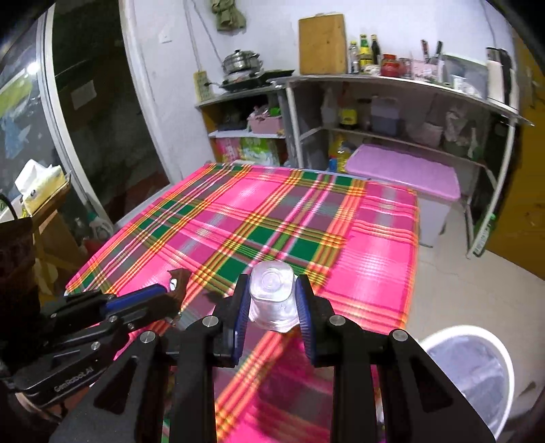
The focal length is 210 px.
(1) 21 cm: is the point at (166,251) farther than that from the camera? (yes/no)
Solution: Yes
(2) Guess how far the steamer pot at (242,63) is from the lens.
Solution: Roughly 113.1 cm
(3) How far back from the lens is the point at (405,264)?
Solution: Roughly 23.2 cm
